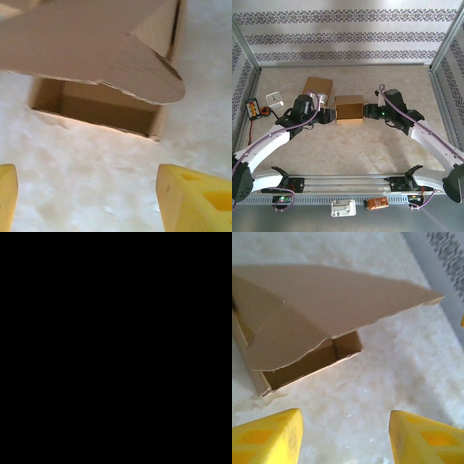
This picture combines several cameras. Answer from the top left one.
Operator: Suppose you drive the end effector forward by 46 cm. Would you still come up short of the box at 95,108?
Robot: no
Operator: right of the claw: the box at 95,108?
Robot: yes
